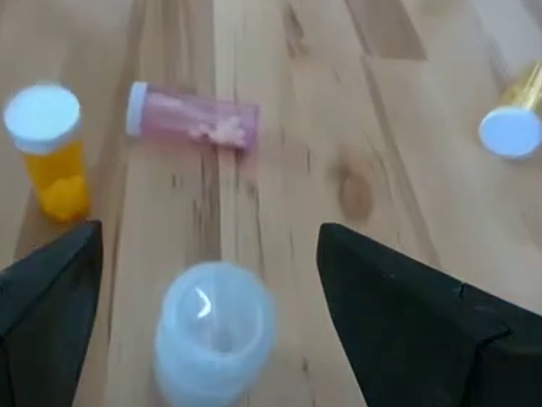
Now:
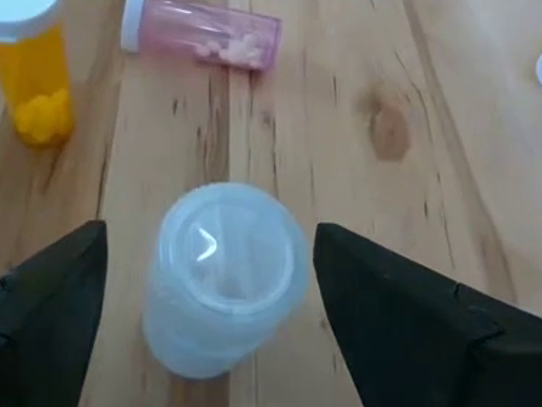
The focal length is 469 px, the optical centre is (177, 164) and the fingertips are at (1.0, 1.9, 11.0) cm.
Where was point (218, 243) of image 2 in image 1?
[212, 304]
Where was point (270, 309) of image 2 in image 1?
[251, 356]
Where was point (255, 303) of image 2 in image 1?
[240, 352]
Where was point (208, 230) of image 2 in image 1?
[204, 291]
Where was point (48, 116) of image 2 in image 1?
[68, 198]
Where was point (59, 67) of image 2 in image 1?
[78, 164]
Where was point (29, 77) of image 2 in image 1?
[55, 175]
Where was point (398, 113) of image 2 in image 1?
[363, 179]
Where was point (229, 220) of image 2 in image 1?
[220, 285]
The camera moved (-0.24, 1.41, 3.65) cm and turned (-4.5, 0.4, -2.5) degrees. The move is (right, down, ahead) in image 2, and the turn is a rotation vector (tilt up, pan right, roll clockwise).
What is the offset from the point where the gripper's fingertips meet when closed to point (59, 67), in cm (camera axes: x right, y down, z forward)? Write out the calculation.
Same point in image 1: (78, 164)
Lens distortion: small
With the camera's turn undone = (78, 164) rotated by (4.5, -0.4, 2.5) degrees = (75, 123)
Parallax in y = 123 - 67 = 56 px
Pixels from centre = 123 - 164 = -41 px
Depth = (focal length · move down - pixels from centre · move ahead) / parallax = (469 · 1.41 - (-41) · 3.65) / 56 = (661.29 - (-149.65)) / 56 = 810.94 / 56 = 14.5 cm
Right of the camera = (x - centre x) · depth / focal length = (59 - 177) · 14.5 / 469 = -3.6 cm
Down from the camera = (y - centre y) · depth / focal length = (67 - 164) · 14.5 / 469 = -3.0 cm
From the fingertips = (right, down, depth) - fingertips = (-3.6, -3.0, 14.5) - (1.0, 1.9, 11.0) = (-4.6, -4.9, 3.5) cm
If I closed now, would that point be between the fingertips? no
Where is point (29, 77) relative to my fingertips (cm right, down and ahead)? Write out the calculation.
Same point in image 1: (55, 175)
Lens distortion: small
With the camera's turn undone = (55, 175) rotated by (4.5, -0.4, 2.5) degrees = (52, 133)
Parallax in y = 133 - 77 = 56 px
Pixels from centre = 133 - 164 = -31 px
Depth = (focal length · move down - pixels from centre · move ahead) / parallax = (469 · 1.41 - (-31) · 3.65) / 56 = (661.29 - (-113.15)) / 56 = 774.44 / 56 = 13.8 cm
Right of the camera = (x - centre x) · depth / focal length = (29 - 177) · 13.8 / 469 = -4.4 cm
Down from the camera = (y - centre y) · depth / focal length = (77 - 164) · 13.8 / 469 = -2.6 cm
From the fingertips = (right, down, depth) - fingertips = (-4.4, -2.6, 13.8) - (1.0, 1.9, 11.0) = (-5.4, -4.5, 2.8) cm
If I closed now, would that point be between the fingertips? no
